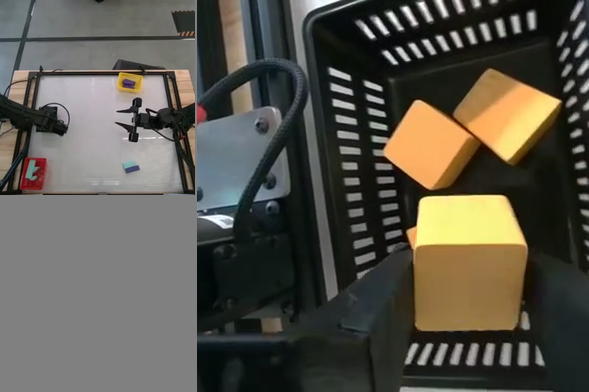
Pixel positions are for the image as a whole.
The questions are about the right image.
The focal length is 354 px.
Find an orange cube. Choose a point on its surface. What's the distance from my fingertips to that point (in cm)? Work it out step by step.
Where the fingertips would meet: at (470, 260), depth ≈ 11.0 cm
Orange cube: at (469, 261), depth ≈ 9.1 cm
Forward = object depth − fingertip depth = 9.1 − 11.0 = -1.9 cm
Right of the fingertips ≈ -0.2 cm
Down from the fingertips ≈ -0.3 cm
Total distance = √(forward² + right² + down²) = √((-1.9)² + (-0.2)² + (-0.3)²) = 1.9 cm
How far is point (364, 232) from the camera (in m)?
0.16
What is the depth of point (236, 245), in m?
0.16
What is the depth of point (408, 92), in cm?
18.7
